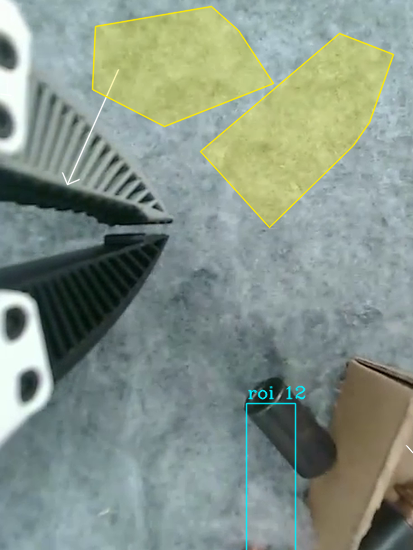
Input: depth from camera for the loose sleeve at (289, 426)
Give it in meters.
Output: 0.135 metres
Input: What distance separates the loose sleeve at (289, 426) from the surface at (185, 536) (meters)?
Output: 0.052 metres
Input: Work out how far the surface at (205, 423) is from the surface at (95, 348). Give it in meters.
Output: 0.046 metres
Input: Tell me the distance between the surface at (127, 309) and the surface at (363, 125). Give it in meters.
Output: 0.111 metres
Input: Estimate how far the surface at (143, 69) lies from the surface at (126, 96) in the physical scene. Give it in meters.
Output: 0.011 metres
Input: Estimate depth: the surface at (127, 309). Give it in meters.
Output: 0.139 metres
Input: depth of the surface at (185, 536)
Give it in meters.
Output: 0.139 metres
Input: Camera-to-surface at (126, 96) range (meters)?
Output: 0.140 metres
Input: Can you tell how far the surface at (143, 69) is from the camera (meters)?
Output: 0.141 metres
